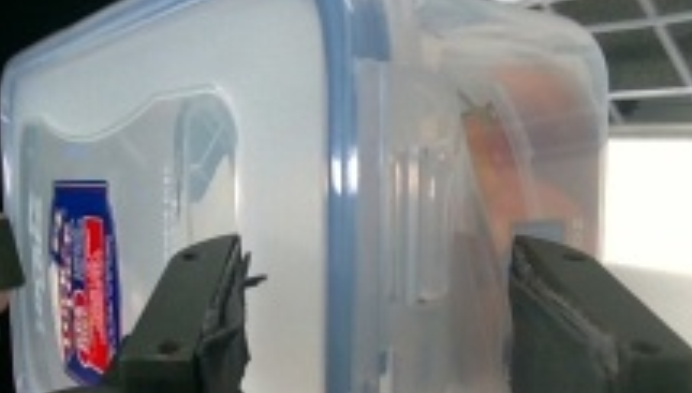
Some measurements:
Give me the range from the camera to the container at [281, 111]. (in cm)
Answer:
10.8 centimetres
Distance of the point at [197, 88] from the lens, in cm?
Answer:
14.7 centimetres
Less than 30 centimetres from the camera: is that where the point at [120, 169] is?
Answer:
Yes
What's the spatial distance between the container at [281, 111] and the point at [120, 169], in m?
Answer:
0.098 metres
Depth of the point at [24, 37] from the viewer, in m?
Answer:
1.084 metres
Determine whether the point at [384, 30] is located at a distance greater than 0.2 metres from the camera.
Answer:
No
